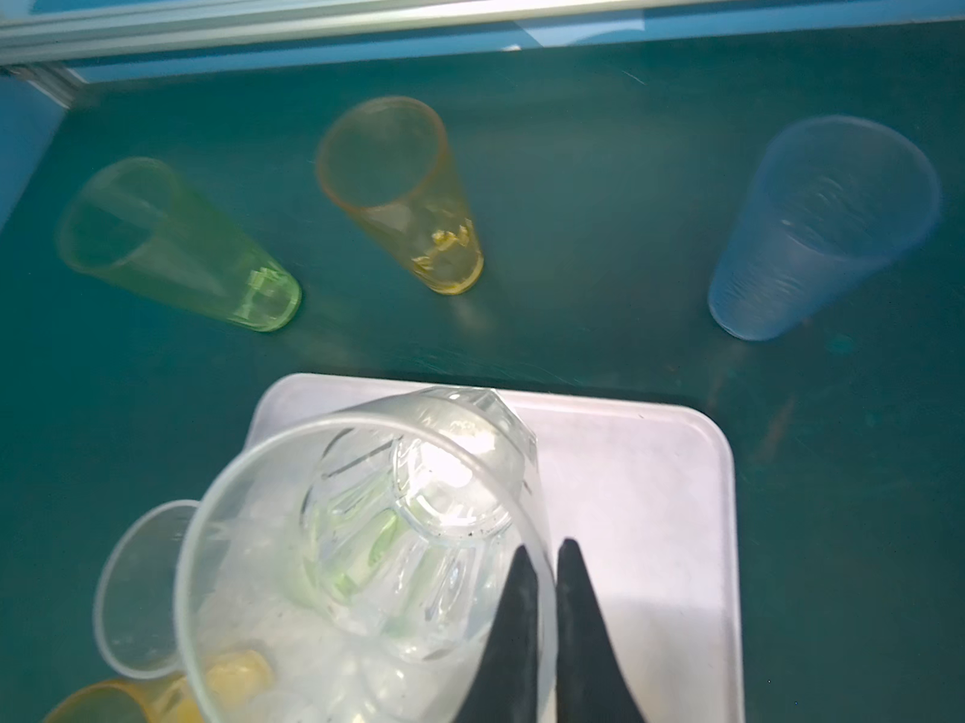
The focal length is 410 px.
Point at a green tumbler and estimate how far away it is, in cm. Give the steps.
Position in the image: (166, 247)
Edges: (165, 303), (204, 198)
Size in pixels = √((204 − 165)² + (303 − 198)²) = 112 px
Real size ≈ 7.5 cm
Distance from the camera = focal length × real size / size in pixels = 410 × 7.5 / 112 = 27.5 cm
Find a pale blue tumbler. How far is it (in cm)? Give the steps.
Position in the image: (789, 272)
Edges: (765, 153), (852, 287)
Size in pixels = √((852 − 765)² + (287 − 153)²) = 160 px
Real size ≈ 7.9 cm
Distance from the camera = focal length × real size / size in pixels = 410 × 7.9 / 160 = 20.2 cm
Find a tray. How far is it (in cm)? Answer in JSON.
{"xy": [637, 470], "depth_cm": 30.6}
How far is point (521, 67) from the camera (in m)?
0.46
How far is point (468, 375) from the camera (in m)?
0.35
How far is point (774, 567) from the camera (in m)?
0.28
